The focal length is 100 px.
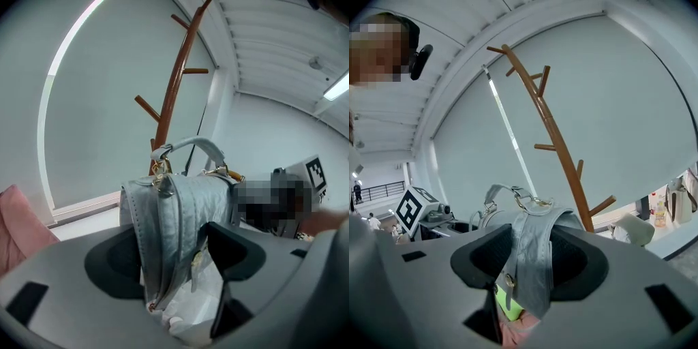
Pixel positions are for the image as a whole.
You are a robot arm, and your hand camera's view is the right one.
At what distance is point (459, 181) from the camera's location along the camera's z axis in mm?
1356

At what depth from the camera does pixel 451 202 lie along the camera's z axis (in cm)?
158.5

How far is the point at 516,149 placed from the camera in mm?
887

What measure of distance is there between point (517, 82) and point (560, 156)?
0.978 meters

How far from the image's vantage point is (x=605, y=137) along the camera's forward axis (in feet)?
1.873

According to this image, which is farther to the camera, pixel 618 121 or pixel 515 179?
pixel 515 179

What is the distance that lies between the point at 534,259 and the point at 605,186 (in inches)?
30.46

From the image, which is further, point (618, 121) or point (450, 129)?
point (450, 129)

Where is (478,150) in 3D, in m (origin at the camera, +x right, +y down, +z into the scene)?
(-0.513, -0.264, 1.104)

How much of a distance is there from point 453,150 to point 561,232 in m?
1.699

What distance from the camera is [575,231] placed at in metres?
0.080

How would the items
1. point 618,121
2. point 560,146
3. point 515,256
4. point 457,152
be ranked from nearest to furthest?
point 515,256 → point 560,146 → point 618,121 → point 457,152

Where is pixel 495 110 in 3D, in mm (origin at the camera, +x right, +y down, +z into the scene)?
(-286, -647, 939)

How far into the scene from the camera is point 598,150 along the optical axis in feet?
1.985

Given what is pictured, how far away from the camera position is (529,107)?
2.561 ft

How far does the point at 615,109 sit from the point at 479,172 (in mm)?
1381

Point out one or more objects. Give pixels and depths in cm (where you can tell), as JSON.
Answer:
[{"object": "grey strap", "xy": [532, 269]}, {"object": "rack", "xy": [552, 135], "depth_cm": 27.8}]

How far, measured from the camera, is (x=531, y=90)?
0.917 ft
